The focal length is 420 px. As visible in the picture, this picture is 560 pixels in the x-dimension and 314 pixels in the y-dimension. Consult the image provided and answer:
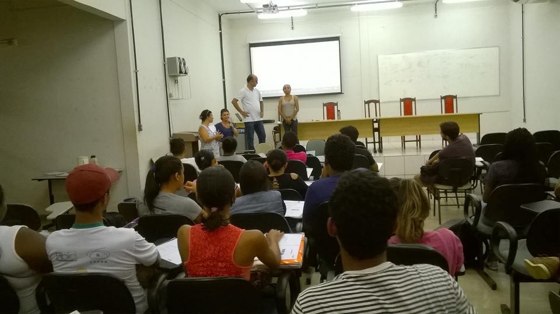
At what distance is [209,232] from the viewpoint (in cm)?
173

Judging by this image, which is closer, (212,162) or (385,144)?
(212,162)

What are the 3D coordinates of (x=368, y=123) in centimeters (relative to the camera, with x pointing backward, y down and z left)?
(-836, -68, -177)

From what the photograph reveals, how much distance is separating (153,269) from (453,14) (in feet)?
32.3

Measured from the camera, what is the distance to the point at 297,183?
3.29 metres

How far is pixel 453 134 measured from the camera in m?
4.55

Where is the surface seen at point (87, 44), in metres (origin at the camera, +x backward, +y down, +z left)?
(-5.47, -1.47, 2.52)

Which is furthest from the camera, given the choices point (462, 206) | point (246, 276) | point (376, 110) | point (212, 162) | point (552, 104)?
point (376, 110)

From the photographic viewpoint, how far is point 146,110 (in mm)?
5883

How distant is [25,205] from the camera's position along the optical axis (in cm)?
328

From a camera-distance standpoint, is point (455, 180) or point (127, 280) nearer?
point (127, 280)

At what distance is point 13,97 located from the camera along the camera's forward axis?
19.0 ft

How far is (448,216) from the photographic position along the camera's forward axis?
191 inches

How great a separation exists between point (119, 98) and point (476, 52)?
8.05 meters

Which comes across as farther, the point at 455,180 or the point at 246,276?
the point at 455,180

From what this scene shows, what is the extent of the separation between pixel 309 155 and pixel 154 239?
2720 mm

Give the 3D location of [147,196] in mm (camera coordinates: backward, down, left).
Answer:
(-2619, 248, 831)

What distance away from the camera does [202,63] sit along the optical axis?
27.8 ft

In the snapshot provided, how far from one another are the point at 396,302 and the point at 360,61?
32.0 ft

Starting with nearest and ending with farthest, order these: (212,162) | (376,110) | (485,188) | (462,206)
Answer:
(485,188), (212,162), (462,206), (376,110)

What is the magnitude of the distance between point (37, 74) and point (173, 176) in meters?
4.20

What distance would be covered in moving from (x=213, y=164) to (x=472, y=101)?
310 inches

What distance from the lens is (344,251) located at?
3.45ft
